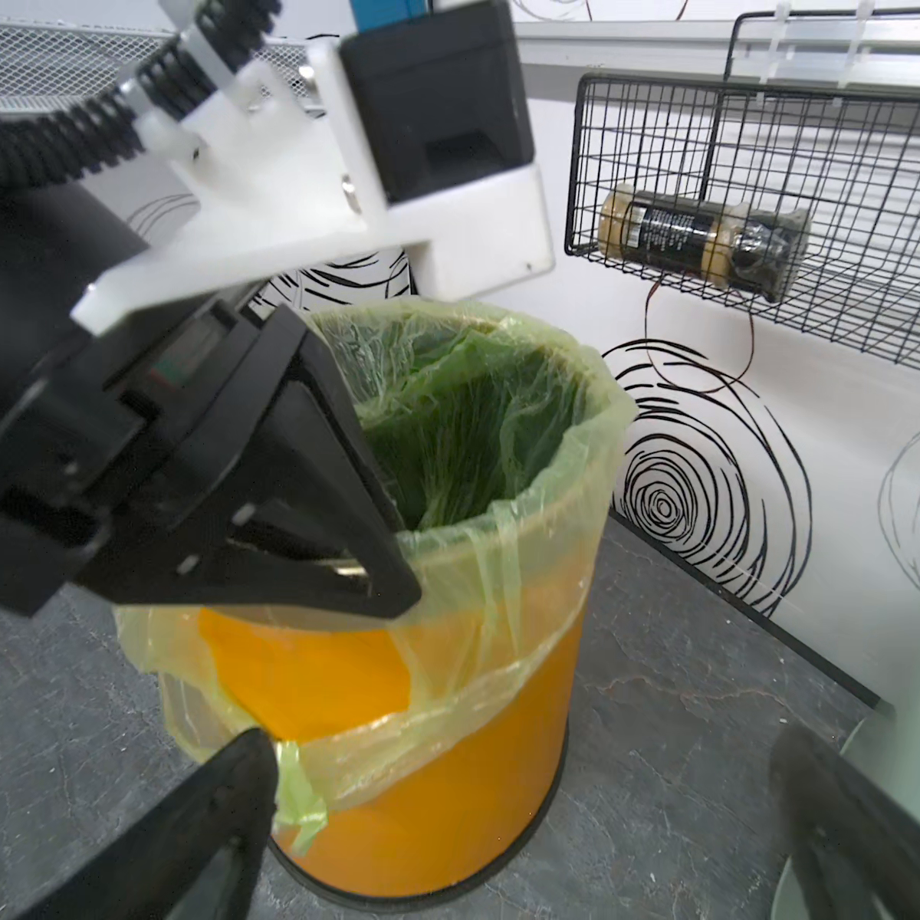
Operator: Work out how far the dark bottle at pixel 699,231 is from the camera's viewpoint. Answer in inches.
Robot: 10.5 in
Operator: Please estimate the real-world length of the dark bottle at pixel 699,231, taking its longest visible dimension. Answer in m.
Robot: 0.110 m
